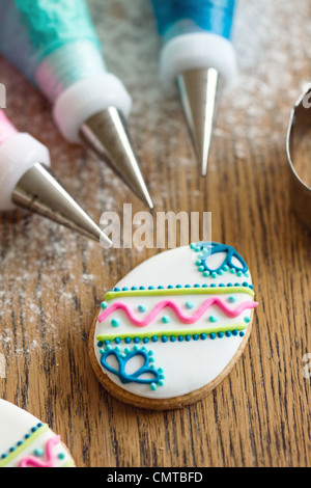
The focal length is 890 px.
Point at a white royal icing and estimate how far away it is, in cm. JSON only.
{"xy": [177, 354], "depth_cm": 30.8}
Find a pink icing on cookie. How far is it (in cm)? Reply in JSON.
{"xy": [177, 312], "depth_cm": 31.6}
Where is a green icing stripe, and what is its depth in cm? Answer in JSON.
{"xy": [172, 332], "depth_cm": 31.1}
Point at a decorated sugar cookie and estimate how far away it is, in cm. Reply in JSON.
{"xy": [173, 326], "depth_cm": 31.3}
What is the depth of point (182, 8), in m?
0.362
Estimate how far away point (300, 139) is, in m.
0.364
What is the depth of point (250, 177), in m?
0.362
